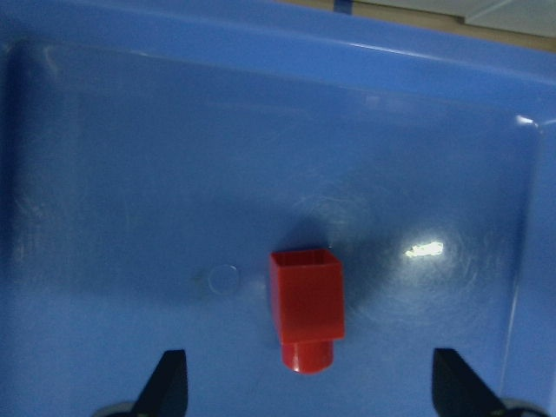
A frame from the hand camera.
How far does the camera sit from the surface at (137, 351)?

Roughly 0.209m.

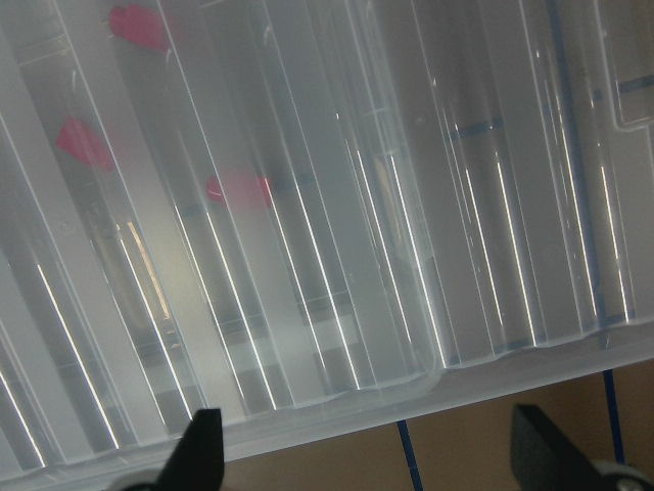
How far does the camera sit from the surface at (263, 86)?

Roughly 0.312m.

